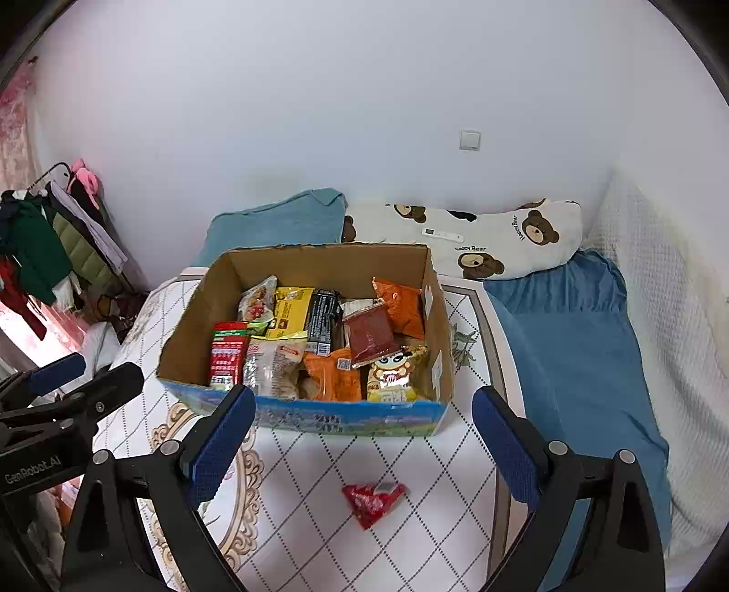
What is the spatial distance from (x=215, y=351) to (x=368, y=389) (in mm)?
226

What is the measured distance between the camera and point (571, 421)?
57.1 cm

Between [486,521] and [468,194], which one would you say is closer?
[486,521]

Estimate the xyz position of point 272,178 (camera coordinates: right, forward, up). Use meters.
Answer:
(-0.399, 1.115, 0.582)

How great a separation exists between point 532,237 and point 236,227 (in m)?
1.280

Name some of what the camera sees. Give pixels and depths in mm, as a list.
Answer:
- bear-print pillow (501, 241): 958 mm
- white thermometer-like stick (442, 236): 1052 mm

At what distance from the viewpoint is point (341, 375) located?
34.7 centimetres

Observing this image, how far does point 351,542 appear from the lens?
0.244 metres

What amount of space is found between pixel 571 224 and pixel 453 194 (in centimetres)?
52.9

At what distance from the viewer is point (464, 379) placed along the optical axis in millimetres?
372

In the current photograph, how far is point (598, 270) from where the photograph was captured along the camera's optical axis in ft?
2.838

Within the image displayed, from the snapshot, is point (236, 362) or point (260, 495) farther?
point (236, 362)

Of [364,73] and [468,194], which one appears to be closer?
[364,73]

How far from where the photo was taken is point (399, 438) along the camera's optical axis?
0.325 m

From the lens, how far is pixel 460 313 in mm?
460

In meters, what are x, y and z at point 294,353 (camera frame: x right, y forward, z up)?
(-0.089, 0.361, -0.059)

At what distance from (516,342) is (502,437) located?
1.284 ft

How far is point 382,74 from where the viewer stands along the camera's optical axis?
0.741 metres
